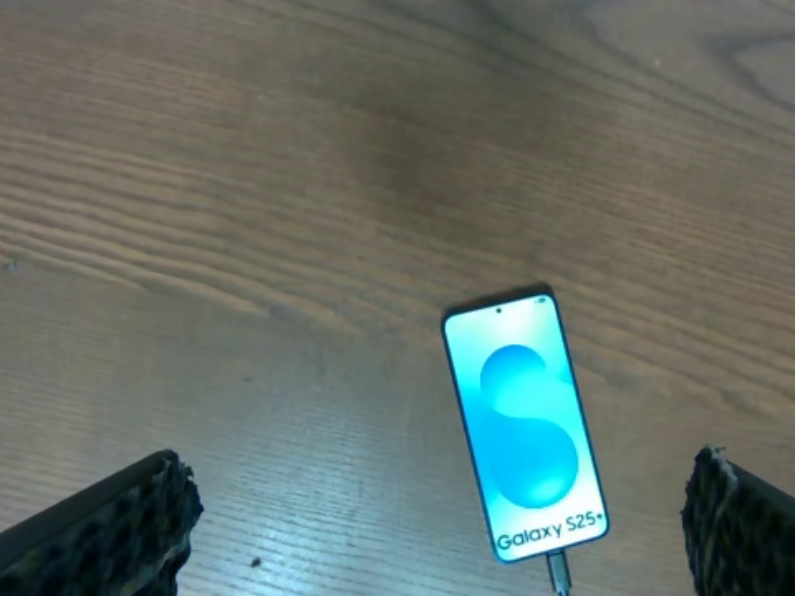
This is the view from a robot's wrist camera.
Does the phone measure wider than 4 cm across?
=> yep
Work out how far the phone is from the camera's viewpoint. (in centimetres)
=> It's 33.5 cm away.
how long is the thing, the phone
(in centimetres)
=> Approximately 16.1 cm.
